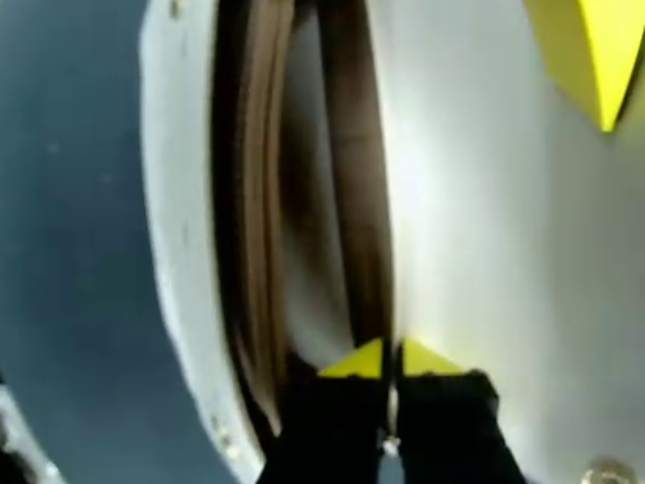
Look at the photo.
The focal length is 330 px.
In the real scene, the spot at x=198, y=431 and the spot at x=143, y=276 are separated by 4.6 inches, point to point.
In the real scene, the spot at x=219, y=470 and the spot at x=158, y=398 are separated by 3.0 inches, point to point.
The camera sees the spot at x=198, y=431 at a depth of 8.2 inches.
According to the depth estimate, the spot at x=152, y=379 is 7.8 inches from the camera.
